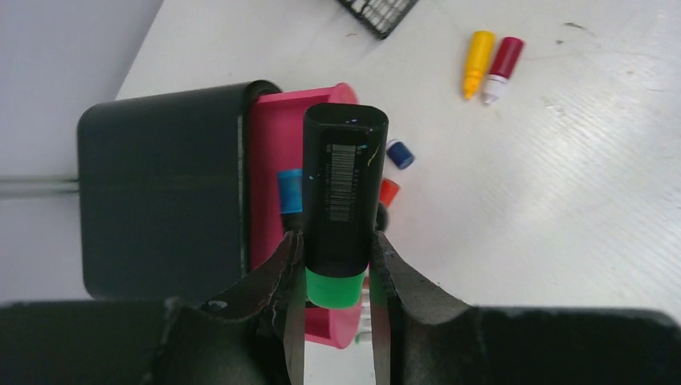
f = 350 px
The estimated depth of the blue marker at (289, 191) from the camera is 247 mm.
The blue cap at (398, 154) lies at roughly 358 mm from the camera.
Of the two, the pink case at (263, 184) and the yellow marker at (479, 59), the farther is the yellow marker.
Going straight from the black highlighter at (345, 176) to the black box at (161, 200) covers 214 mm.
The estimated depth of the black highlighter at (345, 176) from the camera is 111 mm.
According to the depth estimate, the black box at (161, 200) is 269 mm from the camera.
